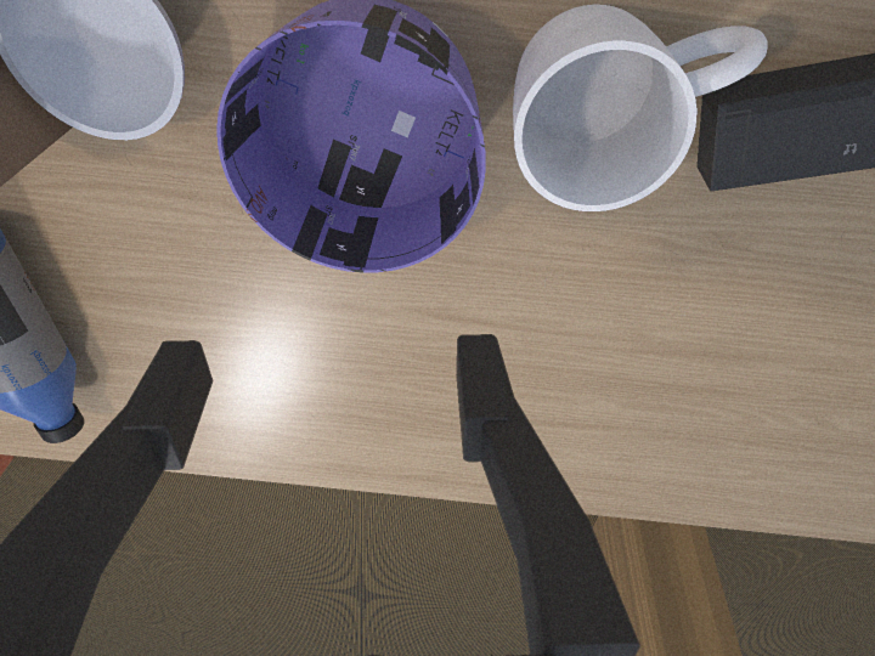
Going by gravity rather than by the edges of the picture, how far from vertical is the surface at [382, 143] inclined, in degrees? 90°
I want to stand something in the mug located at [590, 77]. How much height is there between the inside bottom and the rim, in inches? 2.3 inches
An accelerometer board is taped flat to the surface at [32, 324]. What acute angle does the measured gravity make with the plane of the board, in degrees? 7°
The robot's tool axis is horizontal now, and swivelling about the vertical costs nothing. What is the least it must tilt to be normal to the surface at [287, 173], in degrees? 6°
